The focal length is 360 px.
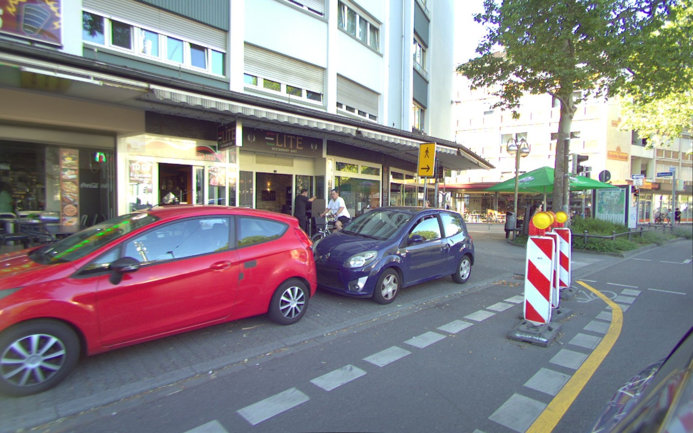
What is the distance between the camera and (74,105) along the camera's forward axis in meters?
7.64

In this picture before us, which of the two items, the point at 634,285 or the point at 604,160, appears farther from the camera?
the point at 604,160

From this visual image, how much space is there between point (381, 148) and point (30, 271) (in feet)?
41.3

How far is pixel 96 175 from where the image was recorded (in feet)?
30.8

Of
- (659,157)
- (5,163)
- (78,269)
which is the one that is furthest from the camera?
(659,157)

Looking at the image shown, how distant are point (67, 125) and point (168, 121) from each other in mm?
2017

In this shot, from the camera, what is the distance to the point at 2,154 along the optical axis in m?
11.2

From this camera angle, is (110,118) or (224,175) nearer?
(110,118)

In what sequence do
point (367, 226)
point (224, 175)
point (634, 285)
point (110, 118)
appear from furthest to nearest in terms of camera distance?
point (224, 175), point (110, 118), point (634, 285), point (367, 226)

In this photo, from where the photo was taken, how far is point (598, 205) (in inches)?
670

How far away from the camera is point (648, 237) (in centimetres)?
1417

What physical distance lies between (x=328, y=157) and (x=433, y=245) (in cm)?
692

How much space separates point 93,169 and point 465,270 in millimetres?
9355

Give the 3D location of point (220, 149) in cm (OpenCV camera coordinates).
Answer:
(-328, -164, 967)

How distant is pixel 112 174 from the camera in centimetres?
875

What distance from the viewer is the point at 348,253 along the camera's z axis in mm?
5566

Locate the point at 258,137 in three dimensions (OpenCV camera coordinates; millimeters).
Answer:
(-2434, -2112, 10488)

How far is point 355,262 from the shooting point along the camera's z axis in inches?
219

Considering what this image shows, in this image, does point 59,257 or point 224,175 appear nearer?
point 59,257

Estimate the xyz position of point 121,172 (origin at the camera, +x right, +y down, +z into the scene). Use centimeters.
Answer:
(-507, -88, 826)

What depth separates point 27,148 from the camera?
455 inches

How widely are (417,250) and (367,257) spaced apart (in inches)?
42.0

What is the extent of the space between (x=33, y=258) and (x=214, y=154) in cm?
666
